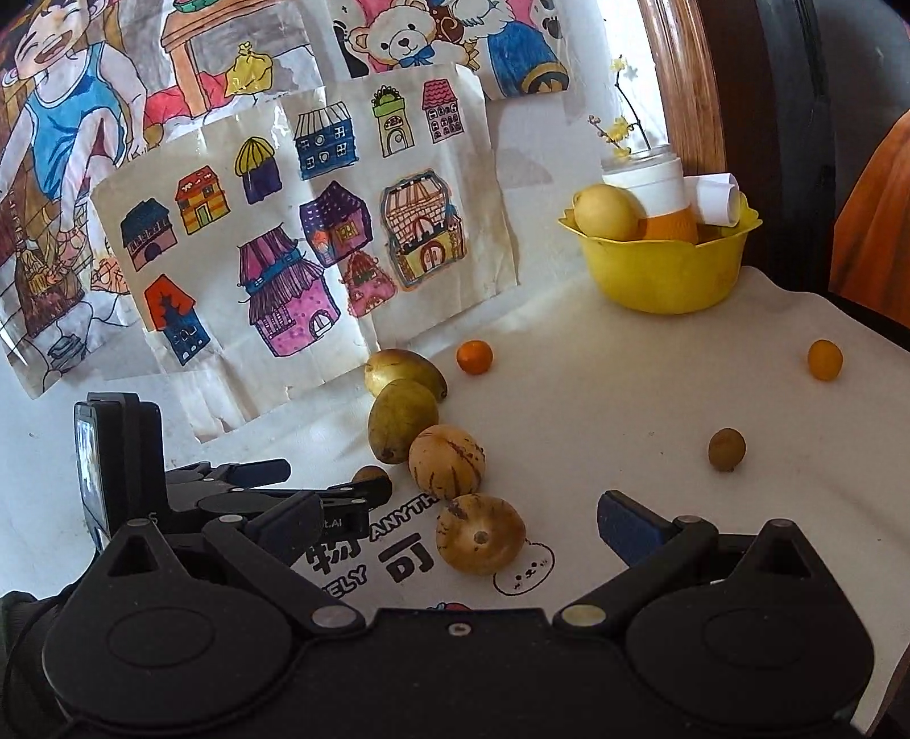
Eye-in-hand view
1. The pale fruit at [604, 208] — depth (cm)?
32.4 cm or so.
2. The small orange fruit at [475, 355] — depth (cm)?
38.7 cm or so.
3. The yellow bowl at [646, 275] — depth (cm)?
34.5 cm or so.
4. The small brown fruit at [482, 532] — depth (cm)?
22.1 cm or so.
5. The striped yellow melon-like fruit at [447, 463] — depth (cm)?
26.5 cm or so.
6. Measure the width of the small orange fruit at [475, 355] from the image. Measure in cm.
3.3 cm
